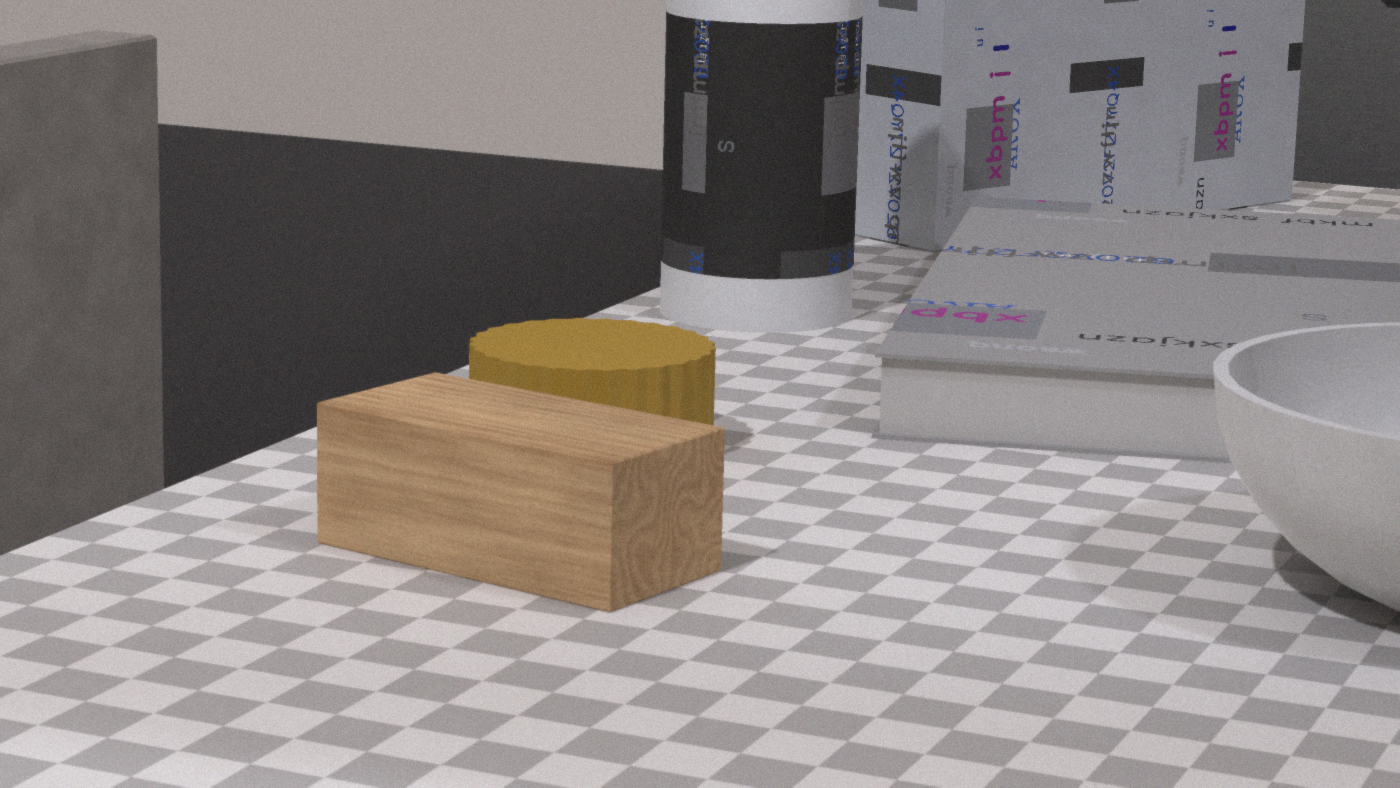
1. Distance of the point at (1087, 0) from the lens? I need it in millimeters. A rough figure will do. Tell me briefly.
I'd say 1000 mm.
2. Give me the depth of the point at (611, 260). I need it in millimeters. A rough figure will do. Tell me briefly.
Roughly 4973 mm from the viewpoint.
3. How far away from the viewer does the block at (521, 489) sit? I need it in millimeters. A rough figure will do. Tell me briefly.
I'd say 599 mm.
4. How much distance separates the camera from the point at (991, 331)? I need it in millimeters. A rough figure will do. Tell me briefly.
756 mm from the camera.
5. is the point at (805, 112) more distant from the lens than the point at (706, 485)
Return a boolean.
true
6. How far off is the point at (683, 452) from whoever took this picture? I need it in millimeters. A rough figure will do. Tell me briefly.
Roughly 603 mm from the viewpoint.
